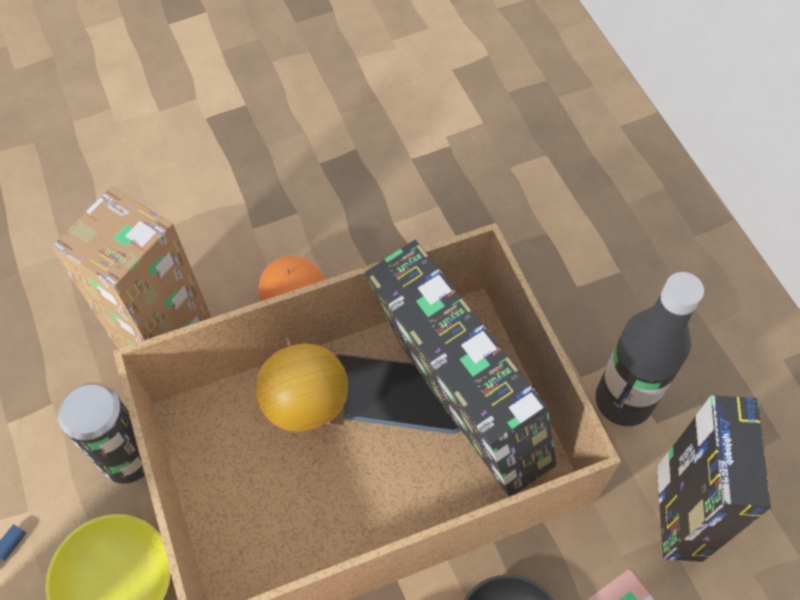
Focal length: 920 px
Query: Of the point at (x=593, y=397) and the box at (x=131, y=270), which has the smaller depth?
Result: The box at (x=131, y=270)
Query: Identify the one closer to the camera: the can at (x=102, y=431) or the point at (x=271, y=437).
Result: The can at (x=102, y=431)
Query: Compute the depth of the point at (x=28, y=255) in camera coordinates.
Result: Roughly 1.021 m
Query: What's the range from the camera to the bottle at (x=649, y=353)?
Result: Roughly 0.789 m
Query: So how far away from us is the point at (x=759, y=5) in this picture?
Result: Roughly 2.184 m
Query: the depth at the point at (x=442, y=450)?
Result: Roughly 0.906 m
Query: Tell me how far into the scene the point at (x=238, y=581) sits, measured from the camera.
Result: Roughly 0.847 m
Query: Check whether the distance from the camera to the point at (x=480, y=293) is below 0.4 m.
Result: No
